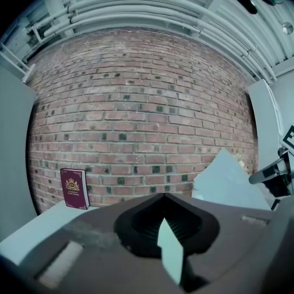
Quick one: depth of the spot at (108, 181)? 0.441 m.
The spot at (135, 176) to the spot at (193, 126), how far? 0.458 m.
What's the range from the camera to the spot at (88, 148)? 0.444 m.
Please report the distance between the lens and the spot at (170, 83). 0.488 m.
